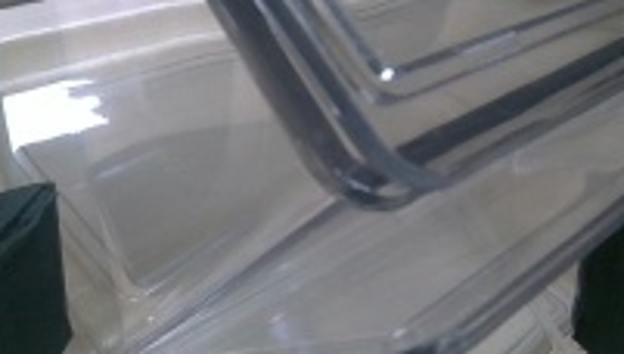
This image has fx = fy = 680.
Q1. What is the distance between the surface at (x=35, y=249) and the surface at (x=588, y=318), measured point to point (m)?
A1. 0.076 metres

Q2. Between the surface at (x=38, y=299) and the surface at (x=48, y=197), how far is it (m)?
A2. 0.014 metres

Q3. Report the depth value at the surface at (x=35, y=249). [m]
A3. 0.085 metres

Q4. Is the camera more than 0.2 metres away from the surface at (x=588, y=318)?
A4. No

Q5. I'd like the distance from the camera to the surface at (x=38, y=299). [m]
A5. 0.086 metres

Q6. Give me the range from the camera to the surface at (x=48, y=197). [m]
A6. 0.091 metres

